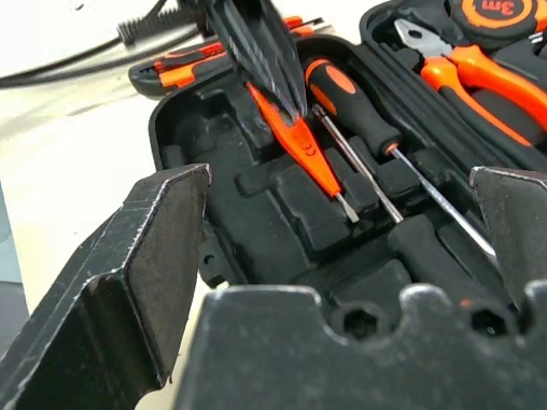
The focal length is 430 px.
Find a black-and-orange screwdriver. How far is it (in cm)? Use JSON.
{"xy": [295, 138], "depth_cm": 23.8}
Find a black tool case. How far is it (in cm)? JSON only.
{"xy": [277, 231], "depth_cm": 22.5}
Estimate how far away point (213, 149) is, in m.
0.264
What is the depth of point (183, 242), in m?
0.081
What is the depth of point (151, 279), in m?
0.065
